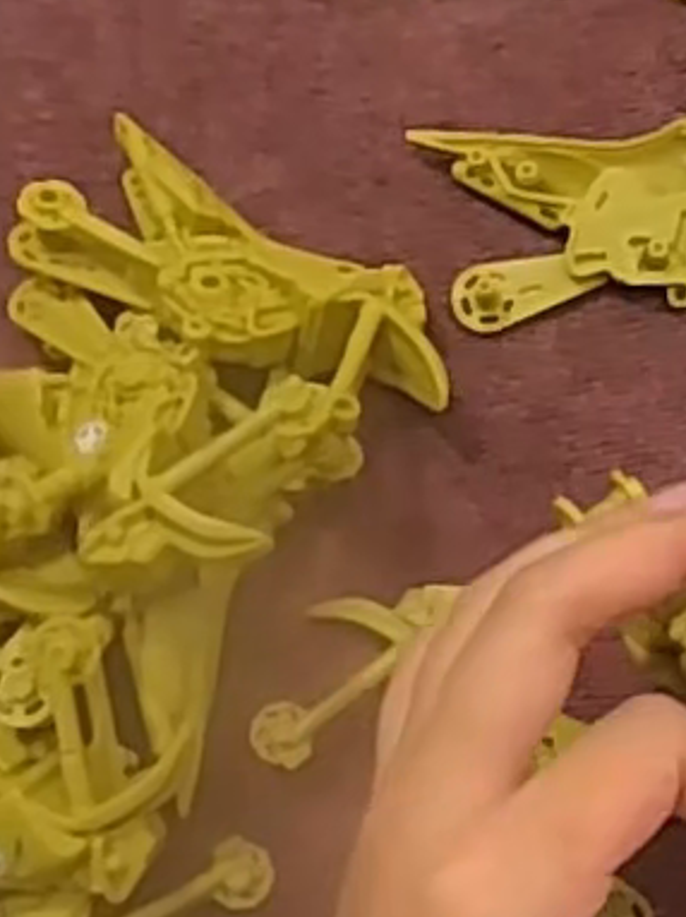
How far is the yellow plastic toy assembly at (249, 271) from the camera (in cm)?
33.8
